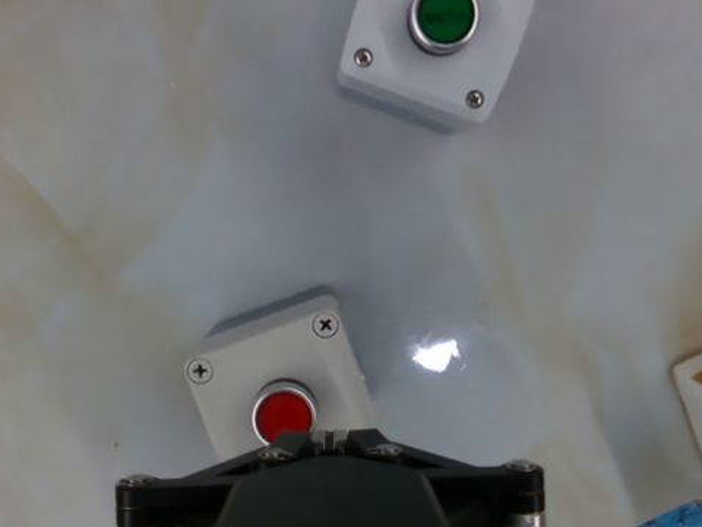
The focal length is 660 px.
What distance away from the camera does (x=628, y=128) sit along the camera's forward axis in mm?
377

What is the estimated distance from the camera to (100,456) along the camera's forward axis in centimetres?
38.2

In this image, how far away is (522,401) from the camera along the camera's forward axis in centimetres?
39.2

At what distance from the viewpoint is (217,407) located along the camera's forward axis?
0.298 metres

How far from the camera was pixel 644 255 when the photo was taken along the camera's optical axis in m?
0.385

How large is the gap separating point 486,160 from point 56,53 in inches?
9.55

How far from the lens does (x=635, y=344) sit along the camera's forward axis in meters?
0.391

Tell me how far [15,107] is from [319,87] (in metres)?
0.166

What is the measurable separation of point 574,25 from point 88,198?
0.285 metres

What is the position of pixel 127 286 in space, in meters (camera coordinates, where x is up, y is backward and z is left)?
(-0.013, -0.372, 0.127)

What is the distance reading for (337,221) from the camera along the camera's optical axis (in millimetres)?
374

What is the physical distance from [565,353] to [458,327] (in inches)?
2.55

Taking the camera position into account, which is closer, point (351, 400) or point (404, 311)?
point (351, 400)

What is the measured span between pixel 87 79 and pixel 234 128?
0.273 ft

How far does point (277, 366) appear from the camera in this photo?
0.297m

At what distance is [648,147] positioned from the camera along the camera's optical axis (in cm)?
37.8

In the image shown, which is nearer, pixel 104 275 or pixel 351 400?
pixel 351 400

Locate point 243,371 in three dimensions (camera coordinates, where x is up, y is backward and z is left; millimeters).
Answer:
(-49, -297, 49)

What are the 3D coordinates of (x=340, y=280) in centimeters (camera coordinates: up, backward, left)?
(-1.0, -37.8, 0.6)

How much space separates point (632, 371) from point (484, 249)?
11.4cm

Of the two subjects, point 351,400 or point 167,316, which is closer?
point 351,400
